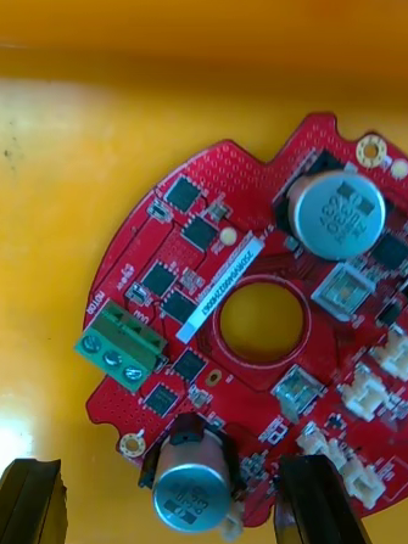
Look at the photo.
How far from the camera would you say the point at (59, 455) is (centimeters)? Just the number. 12.0
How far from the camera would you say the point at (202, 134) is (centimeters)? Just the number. 9.9
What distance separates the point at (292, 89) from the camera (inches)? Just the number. 3.8
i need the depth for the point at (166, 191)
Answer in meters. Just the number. 0.099
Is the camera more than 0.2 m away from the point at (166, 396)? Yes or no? no
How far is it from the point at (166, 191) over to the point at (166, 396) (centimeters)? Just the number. 4.6
